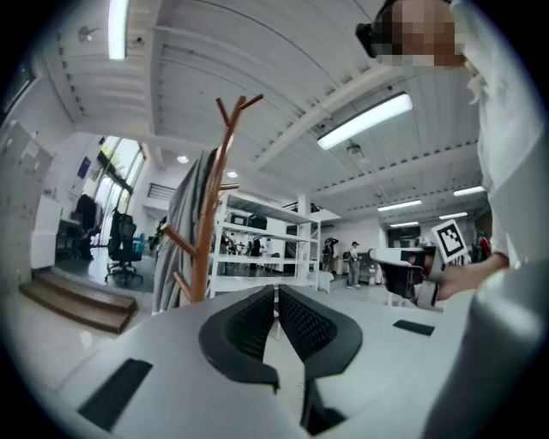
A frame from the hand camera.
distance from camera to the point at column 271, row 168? 2.71 metres
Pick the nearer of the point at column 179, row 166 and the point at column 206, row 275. the point at column 206, row 275
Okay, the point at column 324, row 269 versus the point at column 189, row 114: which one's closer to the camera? the point at column 189, row 114
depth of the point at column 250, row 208 2.16 metres
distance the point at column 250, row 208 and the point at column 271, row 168 1.14 metres
